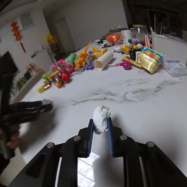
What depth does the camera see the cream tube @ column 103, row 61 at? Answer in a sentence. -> It's 28.2 cm away.
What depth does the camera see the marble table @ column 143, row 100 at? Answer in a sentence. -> It's 16.3 cm away.
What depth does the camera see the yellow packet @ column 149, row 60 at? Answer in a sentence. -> It's 20.7 cm away.
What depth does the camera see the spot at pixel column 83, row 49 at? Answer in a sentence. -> It's 64.9 cm away.
